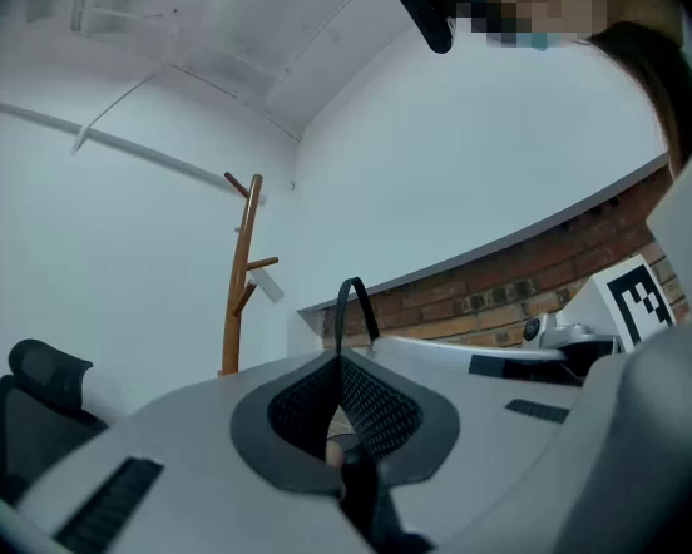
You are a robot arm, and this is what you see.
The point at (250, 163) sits one thousand thirty-five millimetres from the camera.
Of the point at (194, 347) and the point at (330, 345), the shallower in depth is the point at (194, 347).
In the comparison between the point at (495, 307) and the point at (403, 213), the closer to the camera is the point at (495, 307).
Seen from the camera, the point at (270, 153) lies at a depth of one thousand one hundred eighty-four millimetres.
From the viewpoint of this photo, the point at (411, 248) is five hundred fifty-two millimetres away.
